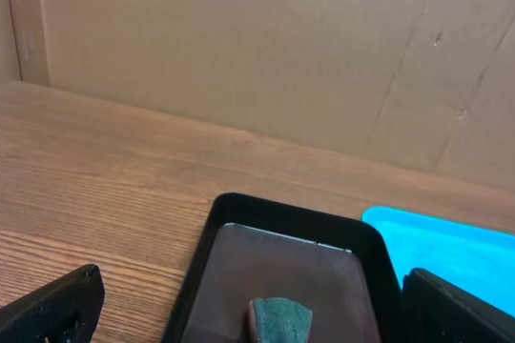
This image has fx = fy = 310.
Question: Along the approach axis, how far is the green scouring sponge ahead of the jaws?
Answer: Close to 9.6 centimeters.

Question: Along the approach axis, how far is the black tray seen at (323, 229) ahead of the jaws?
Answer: Close to 22.0 centimeters.

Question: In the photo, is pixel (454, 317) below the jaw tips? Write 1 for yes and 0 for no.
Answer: 1.

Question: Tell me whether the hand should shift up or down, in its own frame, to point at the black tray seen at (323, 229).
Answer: Shift down.

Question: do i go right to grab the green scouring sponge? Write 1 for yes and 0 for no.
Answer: 1

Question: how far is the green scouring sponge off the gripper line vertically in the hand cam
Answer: Nudge it 13.6 centimeters down.

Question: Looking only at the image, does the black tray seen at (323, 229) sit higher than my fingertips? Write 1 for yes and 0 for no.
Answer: 1.

